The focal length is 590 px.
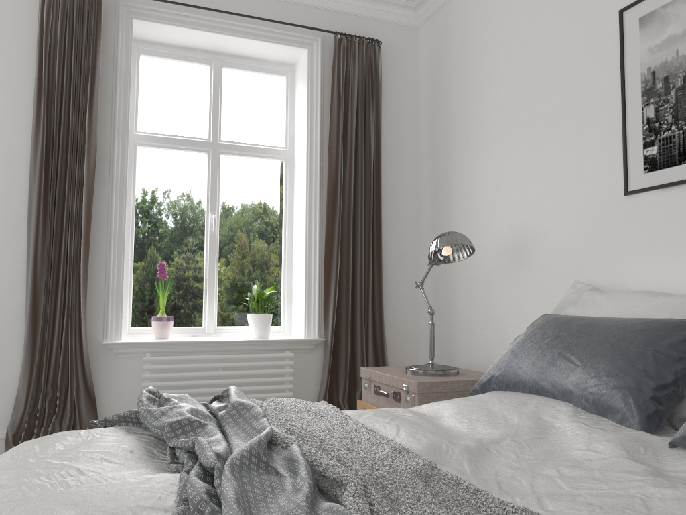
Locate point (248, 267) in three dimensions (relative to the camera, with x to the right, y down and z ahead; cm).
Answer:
(-65, 7, 408)

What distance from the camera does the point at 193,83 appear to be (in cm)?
403

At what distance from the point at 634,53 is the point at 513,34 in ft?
2.97

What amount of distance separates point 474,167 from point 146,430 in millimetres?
2500

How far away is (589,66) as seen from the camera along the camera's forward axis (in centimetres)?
274

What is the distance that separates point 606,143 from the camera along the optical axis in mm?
2627

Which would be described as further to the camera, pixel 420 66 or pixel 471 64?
pixel 420 66

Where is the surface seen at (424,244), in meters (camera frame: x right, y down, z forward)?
(0.56, -0.09, 4.11)

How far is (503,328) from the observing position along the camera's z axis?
326cm

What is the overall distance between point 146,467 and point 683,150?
7.09 ft

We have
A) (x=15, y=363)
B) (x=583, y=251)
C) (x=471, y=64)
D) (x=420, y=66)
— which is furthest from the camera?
(x=420, y=66)

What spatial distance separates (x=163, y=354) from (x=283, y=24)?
220 centimetres

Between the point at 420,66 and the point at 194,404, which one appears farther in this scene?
the point at 420,66

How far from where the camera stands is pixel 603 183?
2634mm

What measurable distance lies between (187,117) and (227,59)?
497 millimetres

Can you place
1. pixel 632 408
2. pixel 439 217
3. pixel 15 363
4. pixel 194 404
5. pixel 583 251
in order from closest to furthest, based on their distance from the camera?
1. pixel 632 408
2. pixel 194 404
3. pixel 583 251
4. pixel 15 363
5. pixel 439 217

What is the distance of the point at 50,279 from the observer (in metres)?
3.26

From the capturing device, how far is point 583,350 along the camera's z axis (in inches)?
74.8

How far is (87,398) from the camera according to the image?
3270 millimetres

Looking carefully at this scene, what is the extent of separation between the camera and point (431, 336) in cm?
303

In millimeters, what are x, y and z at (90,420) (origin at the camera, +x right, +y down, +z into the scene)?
(-1381, 887, 3243)

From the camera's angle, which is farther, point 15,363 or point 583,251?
point 15,363

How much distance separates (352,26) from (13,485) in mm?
3581
